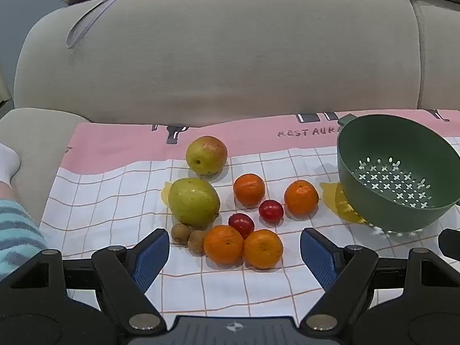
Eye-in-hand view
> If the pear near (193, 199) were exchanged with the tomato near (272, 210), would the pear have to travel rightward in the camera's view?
Yes
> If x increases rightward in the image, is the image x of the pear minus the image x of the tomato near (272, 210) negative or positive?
Negative
